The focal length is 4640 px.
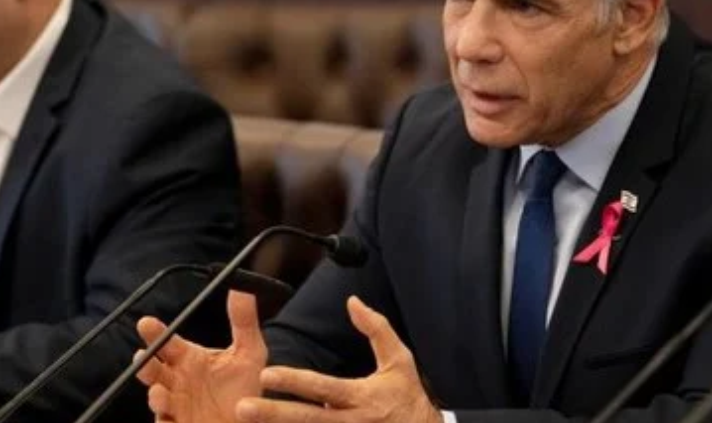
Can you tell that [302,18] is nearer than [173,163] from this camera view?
No

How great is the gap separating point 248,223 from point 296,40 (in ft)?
10.7

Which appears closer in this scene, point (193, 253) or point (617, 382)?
point (617, 382)

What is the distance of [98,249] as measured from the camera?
7019mm

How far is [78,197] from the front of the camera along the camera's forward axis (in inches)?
277

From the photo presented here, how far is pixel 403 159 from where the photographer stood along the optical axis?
6.28 m

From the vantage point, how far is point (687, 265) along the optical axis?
5524mm

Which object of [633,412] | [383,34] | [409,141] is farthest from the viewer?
[383,34]

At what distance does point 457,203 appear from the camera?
19.9 feet

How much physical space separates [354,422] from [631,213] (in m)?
0.83

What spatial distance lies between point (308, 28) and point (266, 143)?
325 cm

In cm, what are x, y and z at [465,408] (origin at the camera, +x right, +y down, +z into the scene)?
(14, 25, 599)

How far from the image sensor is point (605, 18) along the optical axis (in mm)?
5729

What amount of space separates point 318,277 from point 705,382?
1071mm

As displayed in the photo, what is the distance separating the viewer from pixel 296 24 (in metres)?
10.8

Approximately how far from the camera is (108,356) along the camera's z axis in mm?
6608

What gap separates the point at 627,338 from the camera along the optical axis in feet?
18.3

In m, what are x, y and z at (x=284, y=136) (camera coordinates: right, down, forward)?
(-0.12, -0.12, 7.58)

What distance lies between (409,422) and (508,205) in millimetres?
1015

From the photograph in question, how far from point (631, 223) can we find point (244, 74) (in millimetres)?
5244

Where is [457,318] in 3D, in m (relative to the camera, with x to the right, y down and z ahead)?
(0.13, 0.14, 5.95)

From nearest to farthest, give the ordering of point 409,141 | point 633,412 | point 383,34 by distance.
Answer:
point 633,412, point 409,141, point 383,34

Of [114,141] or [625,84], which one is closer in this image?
[625,84]
